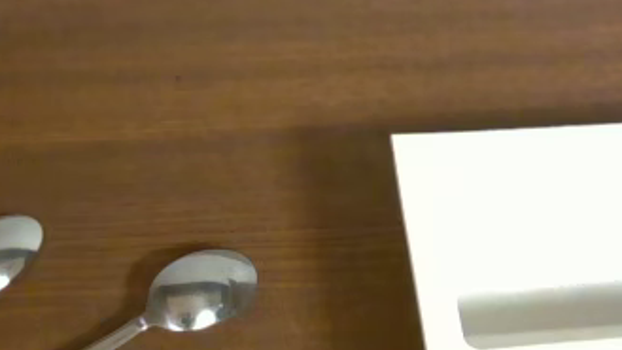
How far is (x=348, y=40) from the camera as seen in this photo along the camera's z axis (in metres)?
0.424

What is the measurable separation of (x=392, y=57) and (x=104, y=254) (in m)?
0.225

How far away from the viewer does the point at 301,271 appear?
348 millimetres

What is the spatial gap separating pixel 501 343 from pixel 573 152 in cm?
10.7

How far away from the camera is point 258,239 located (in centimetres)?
35.3

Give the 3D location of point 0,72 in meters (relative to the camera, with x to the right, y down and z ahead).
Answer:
(-0.203, -0.067, 0.381)

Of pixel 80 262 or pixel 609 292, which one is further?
pixel 609 292

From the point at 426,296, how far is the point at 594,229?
14.1 centimetres

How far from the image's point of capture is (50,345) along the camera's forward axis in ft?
1.017

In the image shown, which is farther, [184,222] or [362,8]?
[362,8]

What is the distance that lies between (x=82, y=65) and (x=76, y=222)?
0.112 meters

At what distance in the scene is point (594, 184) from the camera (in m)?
0.374

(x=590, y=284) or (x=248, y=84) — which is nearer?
(x=590, y=284)

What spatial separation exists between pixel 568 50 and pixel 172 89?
0.867ft

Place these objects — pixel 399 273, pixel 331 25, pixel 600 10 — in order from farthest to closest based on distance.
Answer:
pixel 600 10
pixel 331 25
pixel 399 273

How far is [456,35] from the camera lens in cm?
43.6

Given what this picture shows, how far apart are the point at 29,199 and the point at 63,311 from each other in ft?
0.239

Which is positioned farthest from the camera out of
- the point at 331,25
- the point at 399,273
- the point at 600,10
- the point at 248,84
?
the point at 600,10

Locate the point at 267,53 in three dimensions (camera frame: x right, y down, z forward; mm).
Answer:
(-30, -80, 412)

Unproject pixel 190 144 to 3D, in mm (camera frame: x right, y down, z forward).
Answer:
(-75, -19, 374)

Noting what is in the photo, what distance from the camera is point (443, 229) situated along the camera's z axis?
1.025ft

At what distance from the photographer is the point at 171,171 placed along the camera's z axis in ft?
1.197

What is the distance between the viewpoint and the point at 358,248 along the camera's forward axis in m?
0.358
